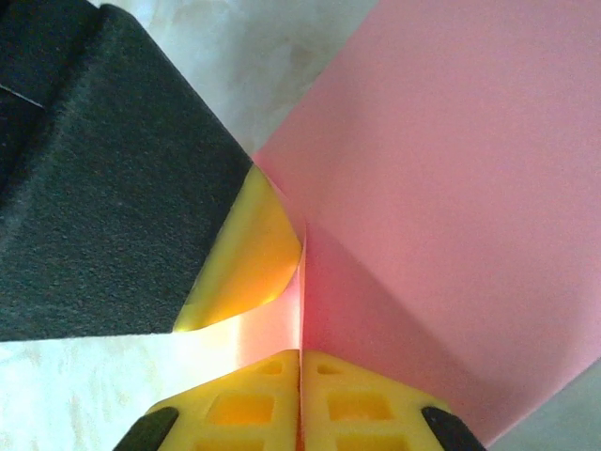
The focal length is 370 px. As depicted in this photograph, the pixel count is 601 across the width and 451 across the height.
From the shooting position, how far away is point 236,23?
0.141m

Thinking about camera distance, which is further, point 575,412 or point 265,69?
point 265,69

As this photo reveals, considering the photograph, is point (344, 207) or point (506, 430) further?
point (344, 207)

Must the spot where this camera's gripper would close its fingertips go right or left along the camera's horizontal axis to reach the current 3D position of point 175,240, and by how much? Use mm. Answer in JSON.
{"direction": "left", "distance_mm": 23}

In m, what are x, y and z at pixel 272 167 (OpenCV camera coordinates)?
(-0.009, -0.020, 0.117)

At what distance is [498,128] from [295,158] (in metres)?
0.055

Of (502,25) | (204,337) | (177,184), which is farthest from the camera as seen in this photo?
(204,337)

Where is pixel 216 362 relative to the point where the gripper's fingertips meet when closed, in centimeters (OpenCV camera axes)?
(-2.7, 0.6, 2.0)

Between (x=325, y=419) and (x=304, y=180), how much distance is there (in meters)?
0.068

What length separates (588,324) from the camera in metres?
0.070

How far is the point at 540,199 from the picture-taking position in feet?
0.256

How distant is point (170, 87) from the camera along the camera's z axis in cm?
6.1

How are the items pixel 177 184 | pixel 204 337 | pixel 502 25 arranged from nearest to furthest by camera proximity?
1. pixel 177 184
2. pixel 502 25
3. pixel 204 337

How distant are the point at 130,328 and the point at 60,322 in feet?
0.036

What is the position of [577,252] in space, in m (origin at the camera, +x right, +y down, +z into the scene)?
(0.055, 0.005, 0.073)

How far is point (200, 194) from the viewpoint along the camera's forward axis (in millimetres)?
67

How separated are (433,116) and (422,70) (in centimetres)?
1.4

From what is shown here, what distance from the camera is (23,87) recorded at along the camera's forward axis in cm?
5.4

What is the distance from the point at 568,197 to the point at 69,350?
0.181 metres

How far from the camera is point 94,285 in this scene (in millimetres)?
61

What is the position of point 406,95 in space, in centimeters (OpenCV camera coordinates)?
(2.8, -3.6, 9.9)

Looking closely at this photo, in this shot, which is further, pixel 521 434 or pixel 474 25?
pixel 474 25

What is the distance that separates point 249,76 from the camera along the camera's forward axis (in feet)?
0.430

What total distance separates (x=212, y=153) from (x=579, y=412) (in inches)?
3.27

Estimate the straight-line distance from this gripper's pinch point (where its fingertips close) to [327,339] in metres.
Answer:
0.010

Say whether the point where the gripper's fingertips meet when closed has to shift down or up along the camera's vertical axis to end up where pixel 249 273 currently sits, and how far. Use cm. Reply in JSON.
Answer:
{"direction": "up", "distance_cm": 2.6}

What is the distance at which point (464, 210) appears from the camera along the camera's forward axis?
0.281 ft
